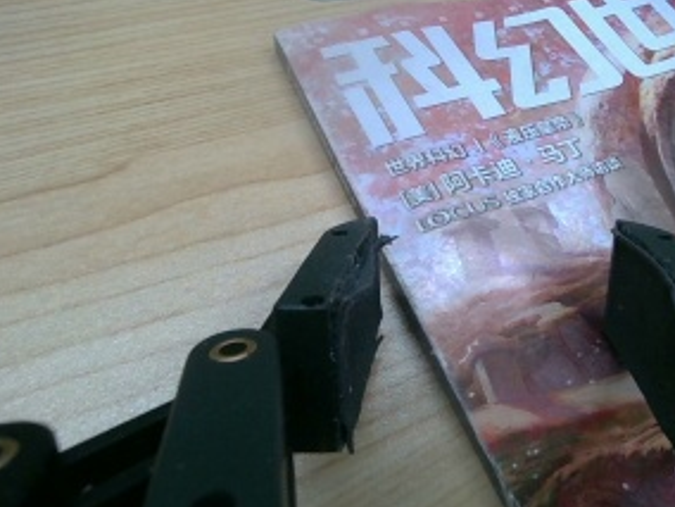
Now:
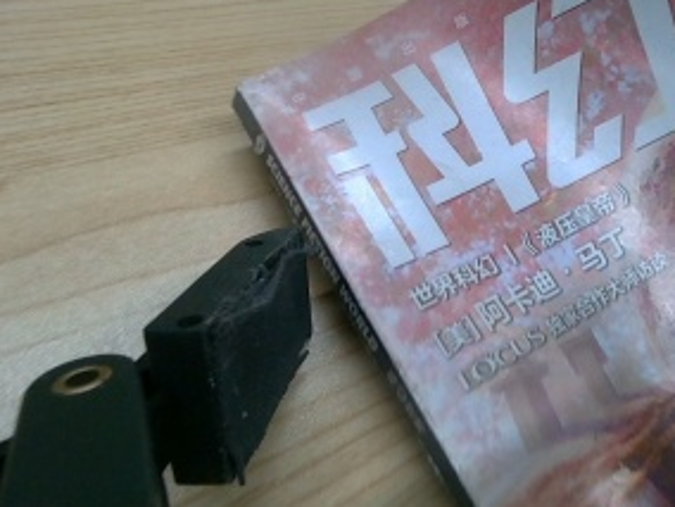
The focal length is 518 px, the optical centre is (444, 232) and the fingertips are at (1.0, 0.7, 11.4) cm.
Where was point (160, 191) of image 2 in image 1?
[245, 167]
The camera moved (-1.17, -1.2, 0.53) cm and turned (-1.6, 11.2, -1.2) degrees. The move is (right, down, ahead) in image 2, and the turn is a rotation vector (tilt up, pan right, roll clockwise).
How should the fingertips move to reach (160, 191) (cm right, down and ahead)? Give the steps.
In image 1: (245, 167)
Lens distortion: small
Corrected for the turn = (245, 167) rotated by (1.6, -11.2, 1.2) degrees = (118, 139)
Parallax in y = 139 - 191 = -52 px
Pixels from centre = 139 - 232 = -93 px
Depth = (focal length * move down - pixels from centre * move ahead) / parallax = (518 * (-1.2) - (-93) * 0.53) / (-52) = (-621.6 - (-49.29)) / (-52) = -572.31 / (-52) = 11.0 cm
Right of the camera = (x - centre x) * depth / focal length = (160 - 444) * 11.0 / 518 = -6.0 cm
Down from the camera = (y - centre y) * depth / focal length = (191 - 232) * 11.0 / 518 = -0.9 cm
From the fingertips = (right, down, depth) - fingertips = (-6.0, -0.9, 11.0) - (1.0, 0.7, 11.4) = (-7.0, -1.6, -0.4) cm
Between the fingers? no
